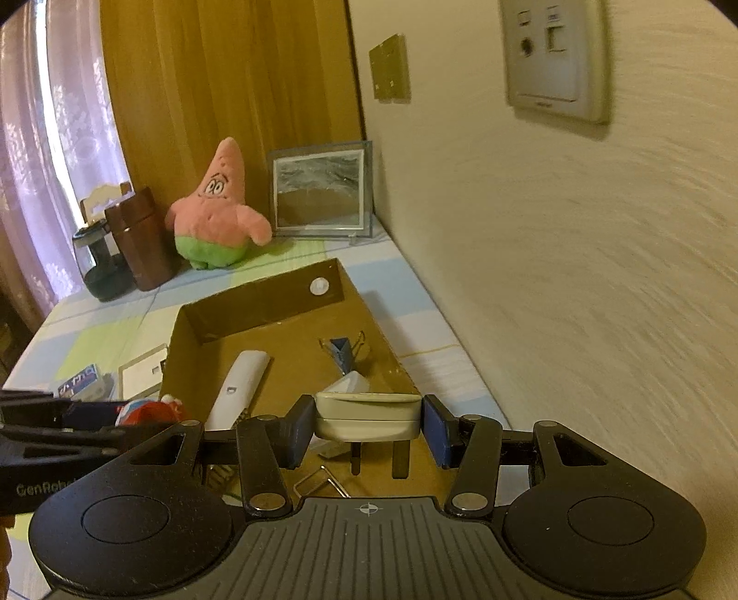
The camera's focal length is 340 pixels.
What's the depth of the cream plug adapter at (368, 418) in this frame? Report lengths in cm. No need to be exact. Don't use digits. thirteen centimetres
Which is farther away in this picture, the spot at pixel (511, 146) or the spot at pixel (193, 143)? the spot at pixel (193, 143)
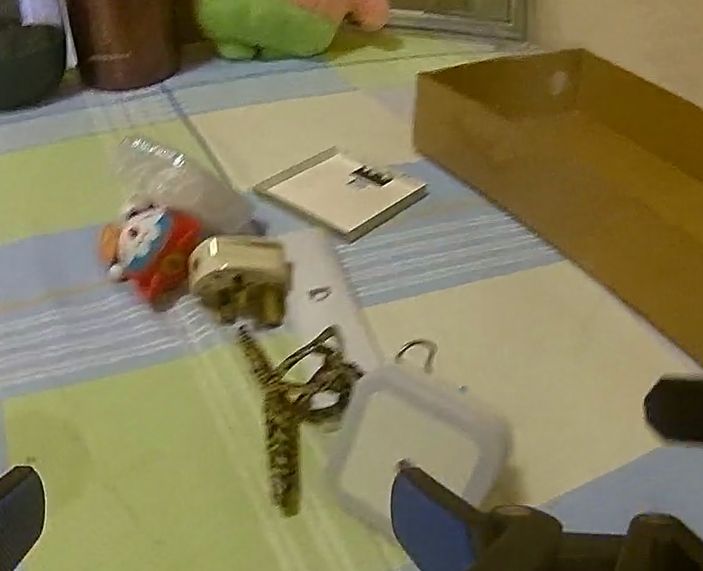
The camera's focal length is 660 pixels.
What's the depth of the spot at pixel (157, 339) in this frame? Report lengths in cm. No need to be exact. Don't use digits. thirty-three centimetres
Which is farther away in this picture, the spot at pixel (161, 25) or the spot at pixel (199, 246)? the spot at pixel (161, 25)
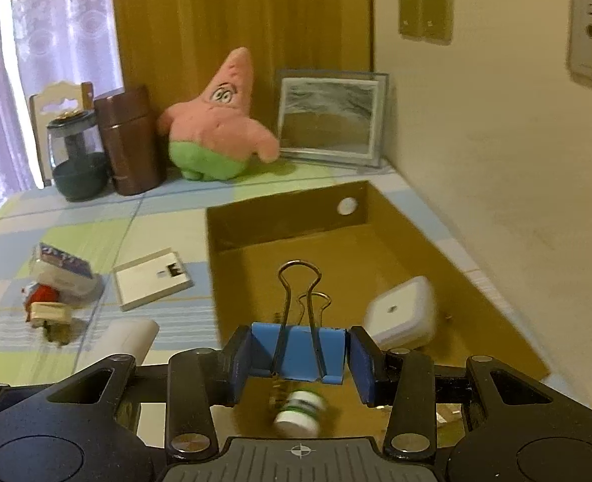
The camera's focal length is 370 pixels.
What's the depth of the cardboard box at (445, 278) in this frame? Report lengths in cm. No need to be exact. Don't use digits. thirty-three centimetres
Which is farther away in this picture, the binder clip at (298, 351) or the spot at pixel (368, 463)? the binder clip at (298, 351)
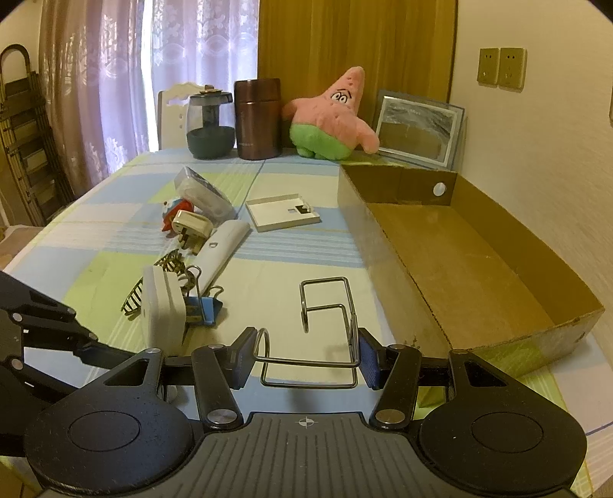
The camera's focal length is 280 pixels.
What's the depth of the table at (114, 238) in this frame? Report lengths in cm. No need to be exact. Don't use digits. thirty-four centimetres
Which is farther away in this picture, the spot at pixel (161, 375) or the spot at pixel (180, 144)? the spot at pixel (180, 144)
